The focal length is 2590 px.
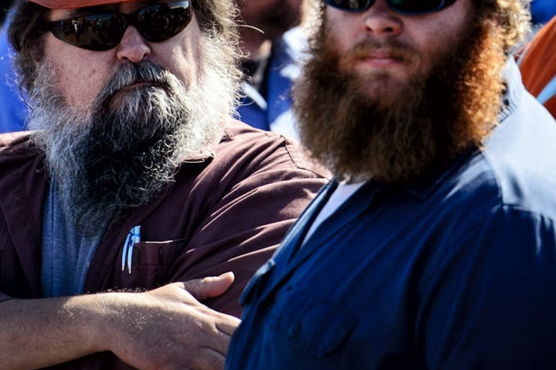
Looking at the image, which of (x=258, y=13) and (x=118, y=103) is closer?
(x=118, y=103)

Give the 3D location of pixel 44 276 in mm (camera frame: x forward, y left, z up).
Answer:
(6247, 562, -222)

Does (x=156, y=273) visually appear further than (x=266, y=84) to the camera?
No

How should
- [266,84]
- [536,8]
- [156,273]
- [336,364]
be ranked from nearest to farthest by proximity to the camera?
[336,364]
[156,273]
[266,84]
[536,8]

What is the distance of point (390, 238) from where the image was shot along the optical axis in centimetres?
463

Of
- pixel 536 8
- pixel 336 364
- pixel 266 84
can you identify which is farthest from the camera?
pixel 536 8

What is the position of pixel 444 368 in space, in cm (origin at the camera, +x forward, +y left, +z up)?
(431, -28, -30)

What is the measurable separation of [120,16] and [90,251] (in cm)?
67

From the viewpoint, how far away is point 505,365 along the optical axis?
4191mm

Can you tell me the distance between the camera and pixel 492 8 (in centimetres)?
511

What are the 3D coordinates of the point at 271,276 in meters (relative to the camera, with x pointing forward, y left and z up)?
(5.15, 0.01, -0.18)

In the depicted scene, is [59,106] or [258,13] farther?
[258,13]

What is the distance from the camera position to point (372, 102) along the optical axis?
16.4 ft

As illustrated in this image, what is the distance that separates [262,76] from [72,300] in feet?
8.93

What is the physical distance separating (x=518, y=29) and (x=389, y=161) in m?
0.60

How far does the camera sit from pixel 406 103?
4895mm

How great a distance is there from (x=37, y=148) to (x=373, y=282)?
2.31 meters

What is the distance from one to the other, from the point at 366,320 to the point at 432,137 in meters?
0.42

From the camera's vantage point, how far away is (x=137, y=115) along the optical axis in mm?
6491

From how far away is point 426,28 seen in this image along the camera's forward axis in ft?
16.3

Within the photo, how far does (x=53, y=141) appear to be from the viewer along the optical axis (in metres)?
6.61

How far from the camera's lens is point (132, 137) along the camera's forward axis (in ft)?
21.2

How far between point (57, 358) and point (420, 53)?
4.07 feet
